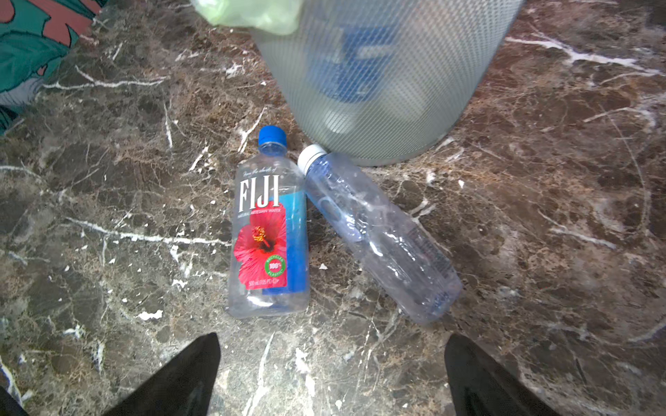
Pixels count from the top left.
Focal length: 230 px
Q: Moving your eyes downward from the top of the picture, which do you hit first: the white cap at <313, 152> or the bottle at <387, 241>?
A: The white cap.
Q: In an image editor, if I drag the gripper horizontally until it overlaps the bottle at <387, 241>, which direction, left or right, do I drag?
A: Right.
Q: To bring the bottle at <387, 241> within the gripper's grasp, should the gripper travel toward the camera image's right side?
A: Yes.
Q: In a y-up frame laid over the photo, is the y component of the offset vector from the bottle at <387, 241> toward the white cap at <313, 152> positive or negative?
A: Positive.
